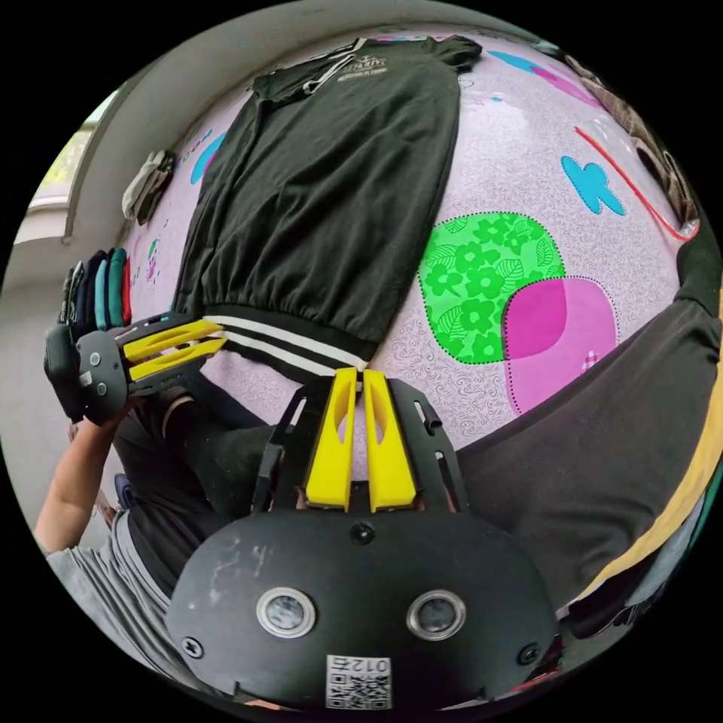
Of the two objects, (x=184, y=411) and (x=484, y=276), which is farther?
(x=184, y=411)

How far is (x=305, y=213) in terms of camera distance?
7.84 inches

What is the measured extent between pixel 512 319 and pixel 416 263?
10.5 centimetres

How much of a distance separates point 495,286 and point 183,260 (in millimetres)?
476

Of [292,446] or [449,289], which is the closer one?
[292,446]

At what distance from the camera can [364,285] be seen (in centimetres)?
20.2

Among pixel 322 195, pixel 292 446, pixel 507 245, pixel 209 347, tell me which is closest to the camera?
pixel 292 446

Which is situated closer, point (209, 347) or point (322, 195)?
point (322, 195)

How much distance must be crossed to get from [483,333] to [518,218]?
129mm

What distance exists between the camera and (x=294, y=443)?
2.90 inches

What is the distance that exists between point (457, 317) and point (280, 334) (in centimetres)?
19.3

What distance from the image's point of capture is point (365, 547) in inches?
1.60

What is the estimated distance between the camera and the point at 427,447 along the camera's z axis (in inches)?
2.91

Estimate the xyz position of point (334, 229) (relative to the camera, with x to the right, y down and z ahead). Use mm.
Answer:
(-27, -149, 199)

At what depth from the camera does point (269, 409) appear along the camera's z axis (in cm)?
26.9

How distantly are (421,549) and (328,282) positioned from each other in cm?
22.2

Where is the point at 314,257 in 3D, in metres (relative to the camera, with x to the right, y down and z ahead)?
(-0.048, -0.119, 0.210)

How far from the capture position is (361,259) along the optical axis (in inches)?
7.76

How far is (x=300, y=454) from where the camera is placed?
0.230ft

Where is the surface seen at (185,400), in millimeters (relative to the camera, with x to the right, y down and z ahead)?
(-306, 57, 300)

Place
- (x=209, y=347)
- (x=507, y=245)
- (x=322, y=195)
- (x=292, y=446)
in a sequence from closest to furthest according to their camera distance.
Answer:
(x=292, y=446) → (x=507, y=245) → (x=322, y=195) → (x=209, y=347)

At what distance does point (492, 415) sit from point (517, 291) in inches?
4.76

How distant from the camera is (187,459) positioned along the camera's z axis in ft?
0.81
